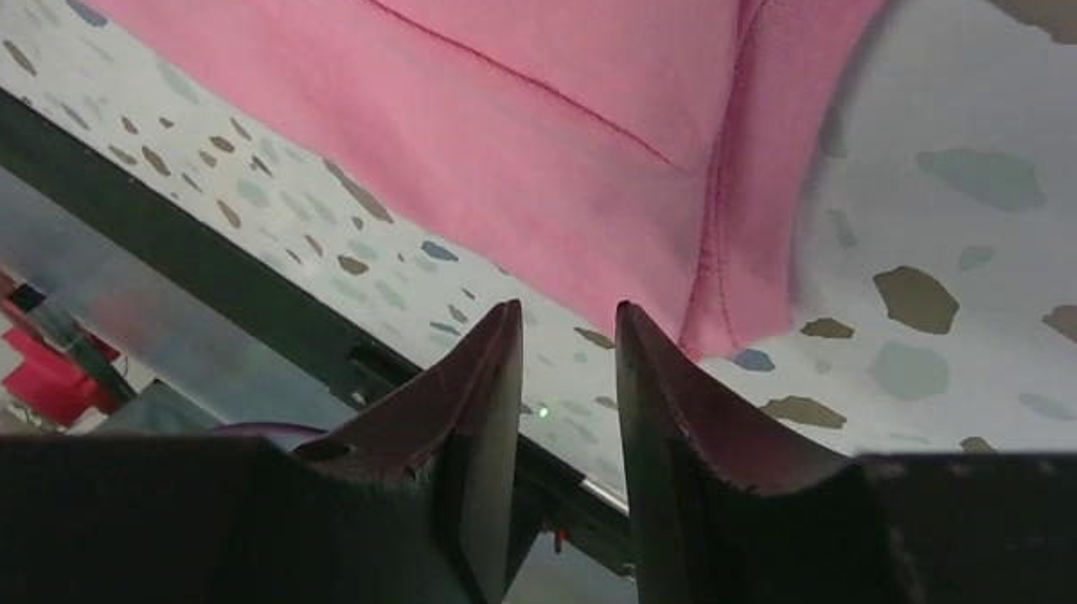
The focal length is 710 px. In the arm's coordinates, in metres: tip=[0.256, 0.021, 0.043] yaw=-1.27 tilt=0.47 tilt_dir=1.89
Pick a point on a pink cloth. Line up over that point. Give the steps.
Pink cloth: pixel (565, 15)
Going straight down, the gripper lands at: (622, 225)
Gap right in the picture ≈ -0.016 m
Gap up in the picture ≈ 0.050 m
Picture right, in the arm's axes = (cos(yaw), sin(yaw)) = (cos(-1.27), sin(-1.27)) = (0.296, -0.955)
Picture up, in the arm's axes = (-sin(yaw), cos(yaw)) = (0.955, 0.296)
Move = gap right * picture right + gap up * picture up = -0.016 * (0.296, -0.955) + 0.050 * (0.955, 0.296) = (0.043, 0.030) m
Goal = tip + move = (0.256, 0.021) + (0.043, 0.030) = (0.299, 0.051) m
Length of the move = sqrt(0.043^2 + 0.030^2) = 0.052 m
Lined up to begin with (within 0.02 m)? 0.052 >= 0.02, so no
